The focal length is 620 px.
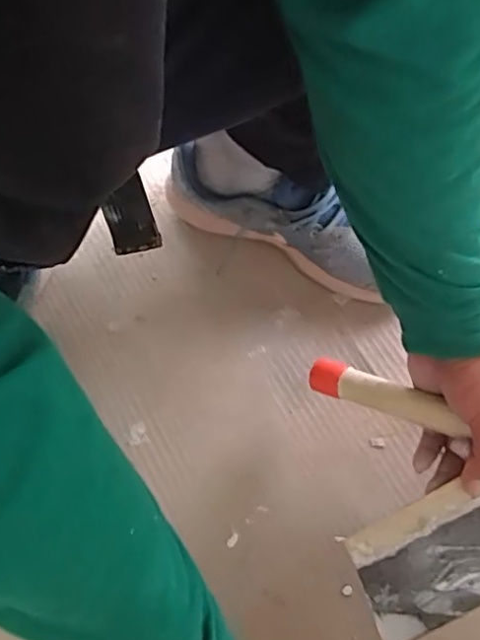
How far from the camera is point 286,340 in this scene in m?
0.579

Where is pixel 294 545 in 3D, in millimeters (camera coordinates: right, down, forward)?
(46, 189, 501)

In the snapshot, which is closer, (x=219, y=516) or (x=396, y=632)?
(x=396, y=632)

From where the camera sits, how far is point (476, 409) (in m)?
0.404

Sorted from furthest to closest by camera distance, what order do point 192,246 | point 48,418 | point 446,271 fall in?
point 192,246, point 446,271, point 48,418

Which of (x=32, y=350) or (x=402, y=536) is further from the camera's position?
(x=402, y=536)

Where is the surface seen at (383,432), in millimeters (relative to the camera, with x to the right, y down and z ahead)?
(130, 101, 545)

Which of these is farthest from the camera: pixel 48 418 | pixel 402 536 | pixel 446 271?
pixel 402 536

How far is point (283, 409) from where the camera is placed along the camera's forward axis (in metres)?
0.552

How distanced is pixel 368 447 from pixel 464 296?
8.14 inches

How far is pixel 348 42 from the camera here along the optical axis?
0.265 metres

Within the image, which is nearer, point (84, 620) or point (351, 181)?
point (84, 620)

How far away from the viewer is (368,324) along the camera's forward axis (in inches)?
22.85

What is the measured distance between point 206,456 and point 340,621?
0.179m

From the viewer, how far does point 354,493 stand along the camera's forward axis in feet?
1.695

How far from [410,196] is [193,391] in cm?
31.9

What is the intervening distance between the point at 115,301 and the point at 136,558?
13.61 inches

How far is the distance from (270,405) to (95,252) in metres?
0.232

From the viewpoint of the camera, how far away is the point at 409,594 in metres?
0.436

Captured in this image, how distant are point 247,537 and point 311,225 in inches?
10.86

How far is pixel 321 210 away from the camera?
1.797ft

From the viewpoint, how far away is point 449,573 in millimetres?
432

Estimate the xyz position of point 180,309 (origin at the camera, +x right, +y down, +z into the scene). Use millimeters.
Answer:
(-57, -10, 605)
